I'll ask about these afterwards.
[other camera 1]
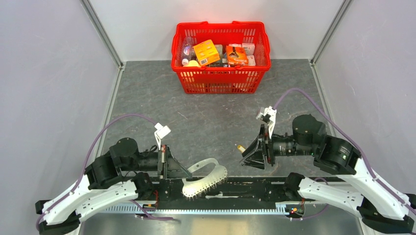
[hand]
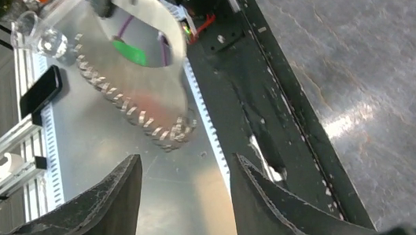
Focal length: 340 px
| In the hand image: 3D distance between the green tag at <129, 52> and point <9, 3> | 76 centimeters |
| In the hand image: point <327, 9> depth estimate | 48 centimeters |
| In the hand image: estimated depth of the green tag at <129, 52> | 25 centimeters |
